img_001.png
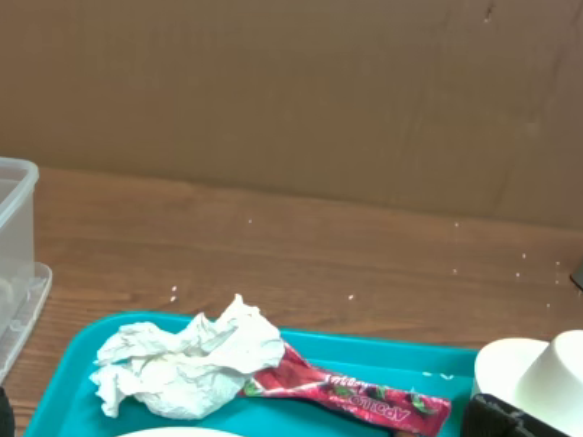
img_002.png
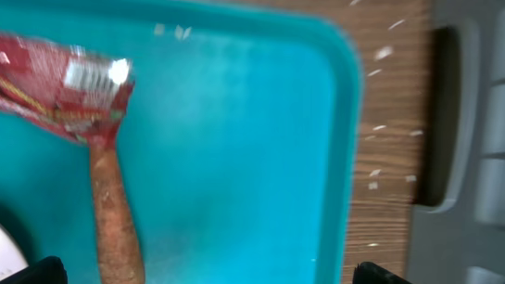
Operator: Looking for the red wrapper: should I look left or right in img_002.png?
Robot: left
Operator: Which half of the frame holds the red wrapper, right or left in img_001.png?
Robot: right
